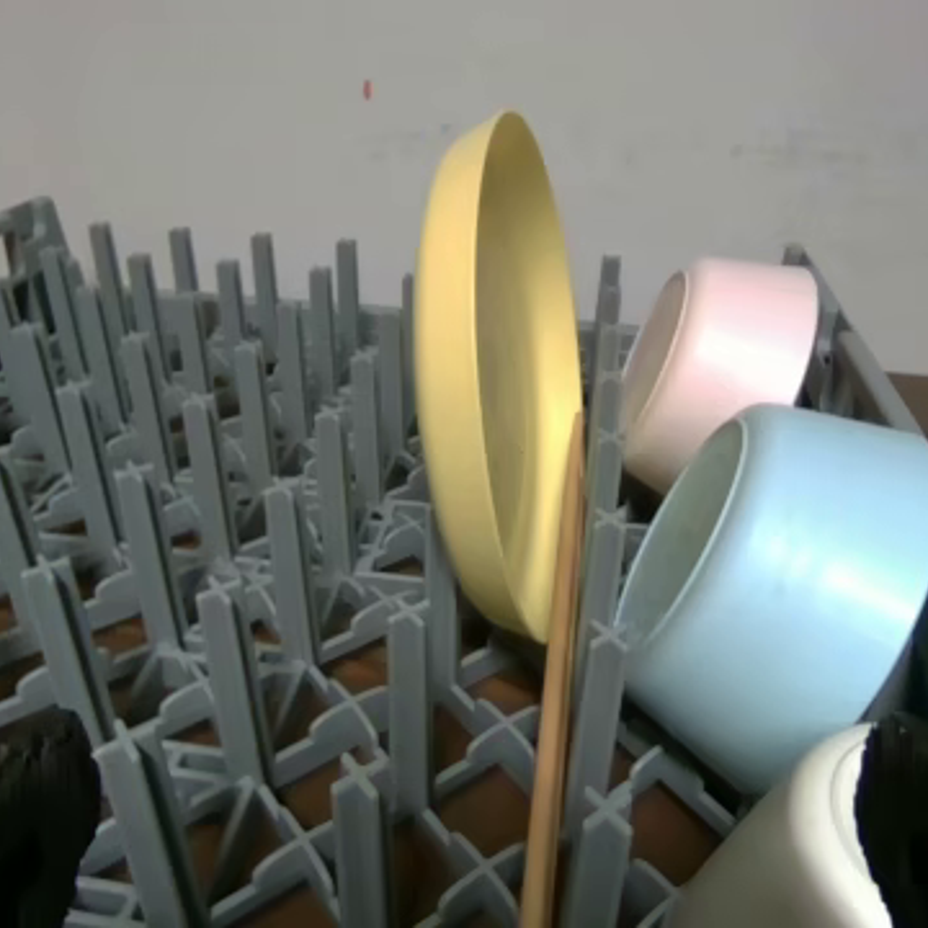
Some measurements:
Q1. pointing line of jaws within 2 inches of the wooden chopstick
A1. Nope

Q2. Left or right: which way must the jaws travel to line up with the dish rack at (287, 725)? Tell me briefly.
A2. My answer: left.

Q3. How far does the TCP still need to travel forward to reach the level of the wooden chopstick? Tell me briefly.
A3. The wooden chopstick: 5.1 inches.

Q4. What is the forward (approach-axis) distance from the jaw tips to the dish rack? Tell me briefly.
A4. Around 6.0 inches forward.

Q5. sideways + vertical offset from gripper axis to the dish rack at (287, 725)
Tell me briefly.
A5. Move the gripper 2.5 inches left and 5.5 inches down.

